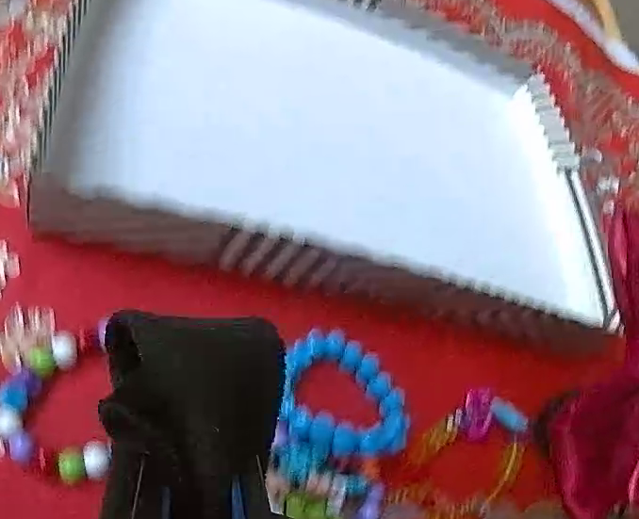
If I'm looking through this camera, how far away is the point at (76,56)?
Roughly 25.7 cm.
How far does the point at (499,497) lie from the point of view of this shot?
26.3 cm or so.
Which is further off, the point at (613,102) or the point at (411,369)?
The point at (613,102).
What's the 3D distance the point at (613,102) to the point at (435,144)?
About 32.0 cm.
Tell me which of the point at (617,352) and the point at (367,233) is more distant from the lens.
Probably the point at (617,352).
Give me the depth of the point at (435,144).
Roughly 37.1 cm from the viewpoint.
Could you work out the distance between the point at (76,56) and the point at (617,352)?
That's roughly 38.4 cm.
